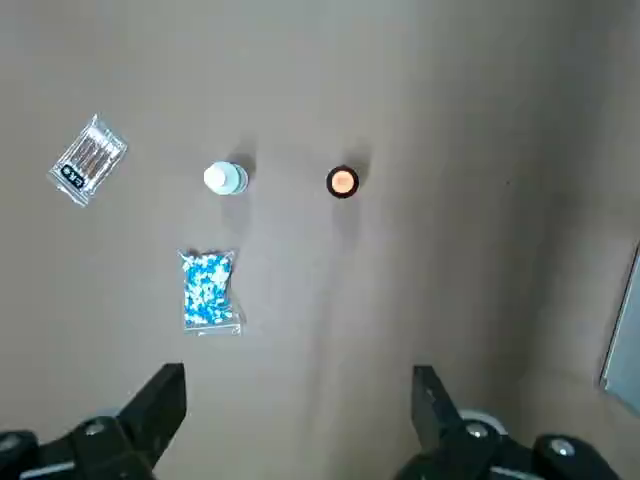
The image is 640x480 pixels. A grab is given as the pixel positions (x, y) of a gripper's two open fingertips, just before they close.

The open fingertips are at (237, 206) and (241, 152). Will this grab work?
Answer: No

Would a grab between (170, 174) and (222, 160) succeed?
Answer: No

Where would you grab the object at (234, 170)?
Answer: [[219, 157], [227, 197]]

